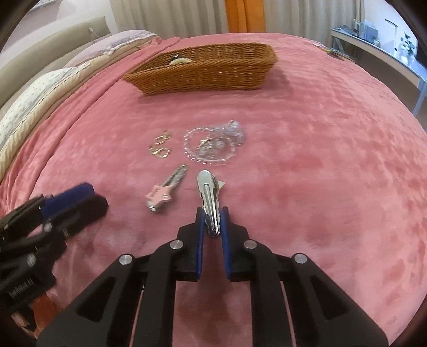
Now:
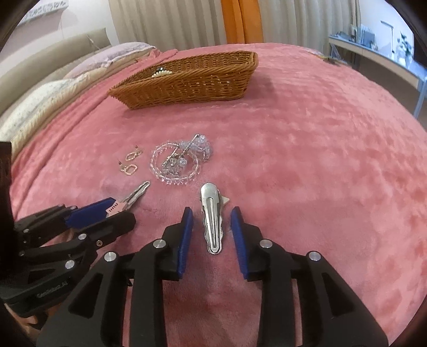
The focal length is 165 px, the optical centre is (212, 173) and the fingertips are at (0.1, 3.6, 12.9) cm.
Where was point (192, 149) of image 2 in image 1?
[226, 133]
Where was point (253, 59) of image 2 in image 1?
[272, 53]
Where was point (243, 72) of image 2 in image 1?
[265, 65]
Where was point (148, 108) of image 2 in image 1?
[165, 94]
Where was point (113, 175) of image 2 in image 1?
[144, 159]
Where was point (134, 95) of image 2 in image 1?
[152, 81]
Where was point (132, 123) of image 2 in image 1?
[152, 108]
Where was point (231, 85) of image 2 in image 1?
[253, 76]
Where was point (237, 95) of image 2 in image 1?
[256, 85]
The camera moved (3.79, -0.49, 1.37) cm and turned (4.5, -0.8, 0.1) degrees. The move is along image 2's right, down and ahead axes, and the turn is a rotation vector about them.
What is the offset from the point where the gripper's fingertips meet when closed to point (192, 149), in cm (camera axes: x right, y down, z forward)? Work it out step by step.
In image 1: (226, 133)
Lens distortion: small
Corrected for the turn = (226, 133) rotated by (-4.5, 0.8, -0.1) degrees = (228, 146)
Disparity in x = 228 - 192 = 36 px
Pixels from centre = 228 - 212 = 16 px
Depth = (focal length × move right - pixels from centre × move ahead) / disparity = (165 × 3.79 - 16 × 1.37) / 36 = (625.35 - 21.92) / 36 = 603.43 / 36 = 16.8 cm
Right of the camera = (x - centre x) × depth / focal length = (192 - 212) × 16.8 / 165 = -2.0 cm
Down from the camera = (y - centre y) × depth / focal length = (149 - 173) × 16.8 / 165 = -2.4 cm
From the fingertips = (right, down, depth) - fingertips = (-2.0, -2.4, 16.8) - (0.1, 3.6, 12.9) = (-2.1, -6.0, 3.9) cm
Would the fingertips close on that exact spot? no
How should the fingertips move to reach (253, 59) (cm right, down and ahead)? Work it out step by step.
In image 1: (272, 53)
Lens distortion: too large to triangulate
Estimated depth ≈ 20.8 cm
Right of the camera ≈ 6.3 cm
Down from the camera ≈ -17.8 cm
From the fingertips = (right, down, depth) - fingertips = (6.3, -17.8, 20.8) - (0.1, 3.6, 12.9) = (6.2, -21.4, 7.9) cm
Would the fingertips close on that exact spot? no
